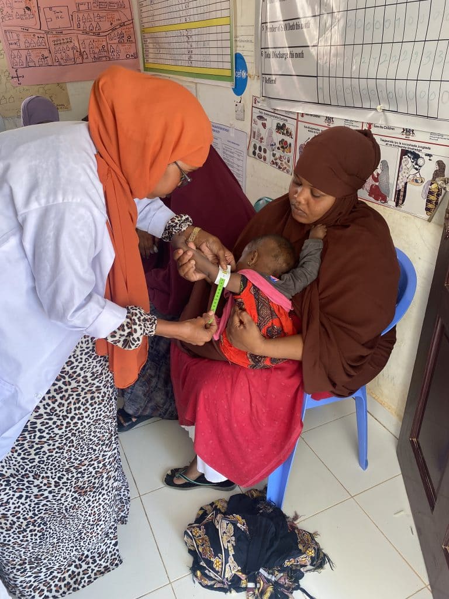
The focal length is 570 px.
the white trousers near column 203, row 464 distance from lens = 69 inches.
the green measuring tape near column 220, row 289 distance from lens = 62 inches.
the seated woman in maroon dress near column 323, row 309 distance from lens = 61 inches.
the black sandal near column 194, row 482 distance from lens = 72 inches.
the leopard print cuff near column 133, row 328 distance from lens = 50 inches.
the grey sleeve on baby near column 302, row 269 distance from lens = 61 inches.
